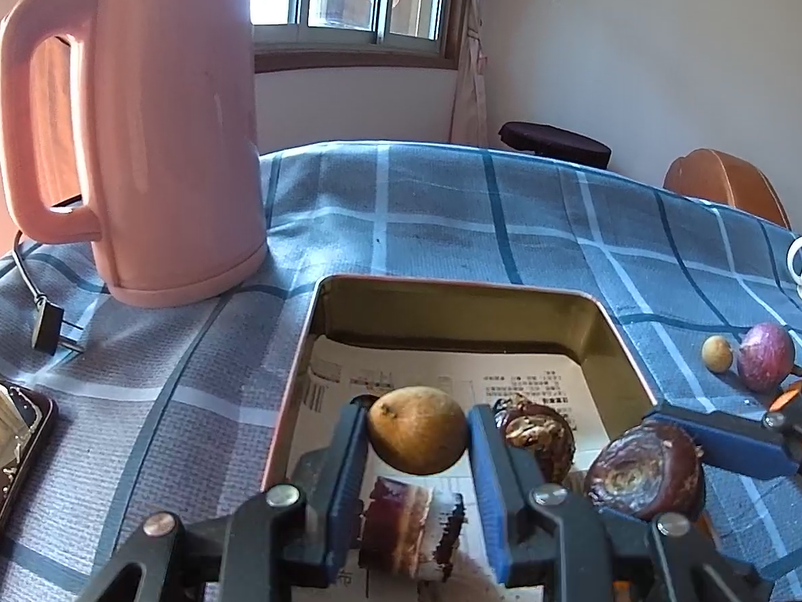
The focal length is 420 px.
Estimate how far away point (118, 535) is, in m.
0.112
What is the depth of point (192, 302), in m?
0.246
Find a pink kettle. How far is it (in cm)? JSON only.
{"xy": [155, 27], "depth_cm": 15.3}
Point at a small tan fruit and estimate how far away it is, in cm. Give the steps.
Position in the image: (418, 430)
Edge pixels: (369, 430), (467, 430)
Span in pixels = 467 − 369 = 98 px
Actual span ≈ 2.7 cm
Distance from the camera = focal length × actual span ÷ span in pixels = 420 × 2.7 ÷ 98 = 11.6 cm
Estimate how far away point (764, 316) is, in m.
0.318
